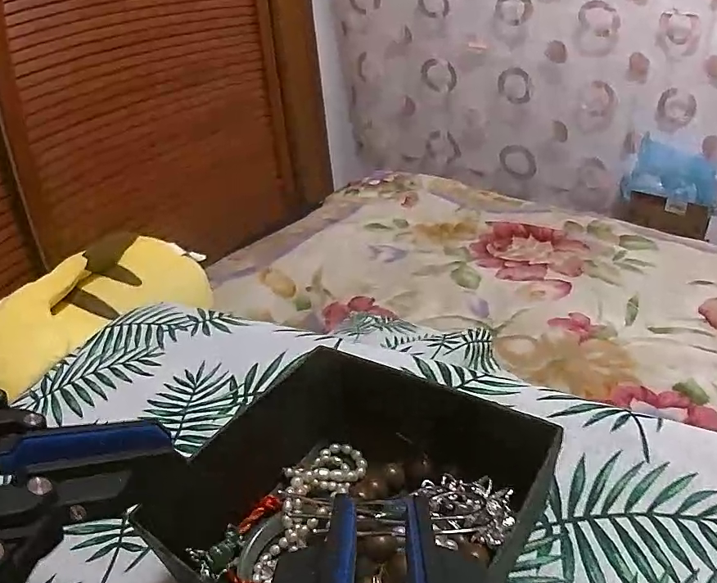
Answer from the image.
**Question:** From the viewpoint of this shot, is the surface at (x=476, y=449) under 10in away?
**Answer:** yes

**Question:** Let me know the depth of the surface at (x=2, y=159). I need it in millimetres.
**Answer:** 718

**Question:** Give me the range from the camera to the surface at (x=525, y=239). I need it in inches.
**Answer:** 44.4

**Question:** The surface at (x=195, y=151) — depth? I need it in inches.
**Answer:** 42.5

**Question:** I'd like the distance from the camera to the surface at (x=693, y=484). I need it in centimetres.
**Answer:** 20.1

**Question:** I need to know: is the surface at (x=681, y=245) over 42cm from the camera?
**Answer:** yes

